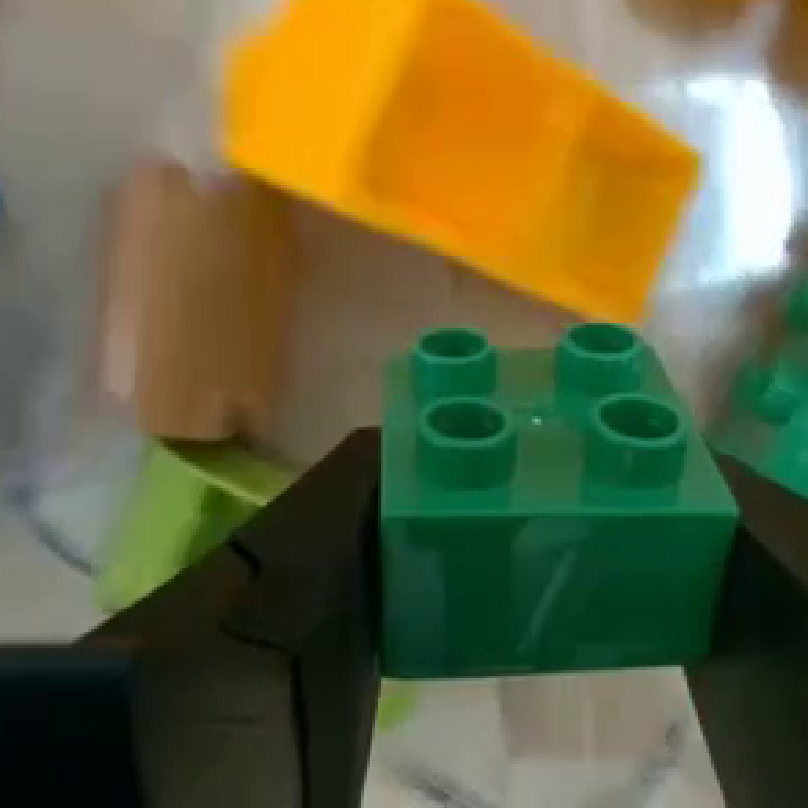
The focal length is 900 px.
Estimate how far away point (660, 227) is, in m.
0.15
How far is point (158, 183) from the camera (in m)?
0.15
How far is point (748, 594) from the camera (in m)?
0.08
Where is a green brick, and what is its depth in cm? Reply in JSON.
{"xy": [558, 500], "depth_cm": 7.9}
